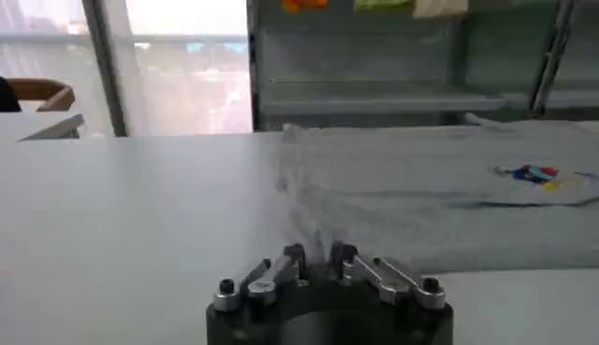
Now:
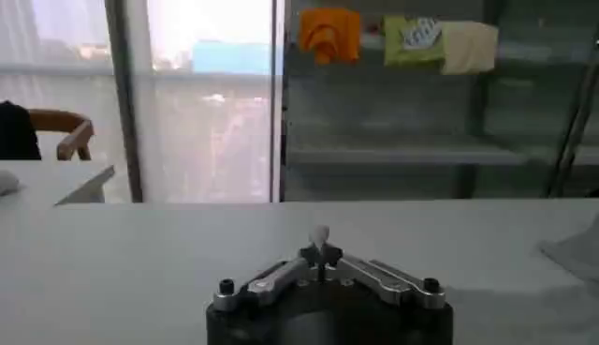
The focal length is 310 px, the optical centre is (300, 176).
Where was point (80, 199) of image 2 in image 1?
[47, 139]
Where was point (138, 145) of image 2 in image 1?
[122, 112]
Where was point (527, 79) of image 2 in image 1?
[505, 24]
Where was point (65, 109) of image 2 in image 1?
[45, 77]
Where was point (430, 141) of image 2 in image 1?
[408, 92]
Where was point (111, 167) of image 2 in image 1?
[80, 115]
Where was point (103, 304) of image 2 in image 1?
[50, 199]
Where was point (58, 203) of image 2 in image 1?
[23, 139]
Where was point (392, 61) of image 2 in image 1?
[361, 5]
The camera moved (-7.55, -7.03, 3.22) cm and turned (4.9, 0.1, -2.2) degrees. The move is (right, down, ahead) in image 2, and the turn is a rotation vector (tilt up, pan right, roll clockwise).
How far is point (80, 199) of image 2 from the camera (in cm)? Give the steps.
In image 1: (47, 139)
Lens distortion: small
With the camera's turn undone = (47, 139) rotated by (-4.9, -0.1, 2.2) degrees = (49, 156)
Parallax in y = 156 - 199 = -43 px
Pixels from centre = 156 - 176 = -20 px
Depth = (focal length * move down - pixels from centre * move ahead) / parallax = (310 * (-7.03) - (-20) * 3.22) / (-43) = (-2179.3 - (-64.4)) / (-43) = -2114.9 / (-43) = 49.2 cm
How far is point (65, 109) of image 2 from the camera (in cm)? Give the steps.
In image 1: (45, 77)
Lens distortion: small
With the camera's turn undone = (45, 77) rotated by (-4.9, -0.1, 2.2) degrees = (54, 96)
Parallax in y = 96 - 109 = -13 px
Pixels from centre = 96 - 176 = -80 px
Depth = (focal length * move down - pixels from centre * move ahead) / parallax = (310 * (-7.03) - (-80) * 3.22) / (-13) = (-2179.3 - (-257.6)) / (-13) = -1921.7 / (-13) = 147.8 cm
